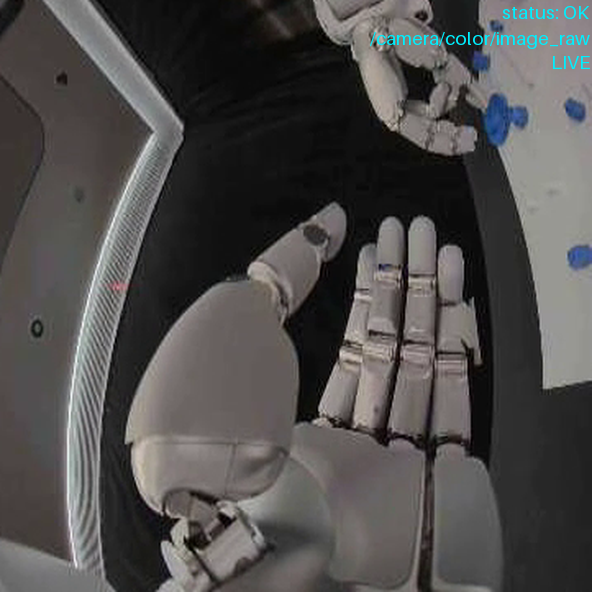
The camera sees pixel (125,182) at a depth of 126 cm.
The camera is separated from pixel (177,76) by 129 cm.
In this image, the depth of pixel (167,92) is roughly 141 cm.
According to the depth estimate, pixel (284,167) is 99 cm from the camera.
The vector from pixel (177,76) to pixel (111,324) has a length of 153 cm.
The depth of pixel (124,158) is 123 cm.
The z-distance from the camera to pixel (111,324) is 108 cm.
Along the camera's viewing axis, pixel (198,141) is 147 cm out.
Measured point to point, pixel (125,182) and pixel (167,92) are 74 cm apart.
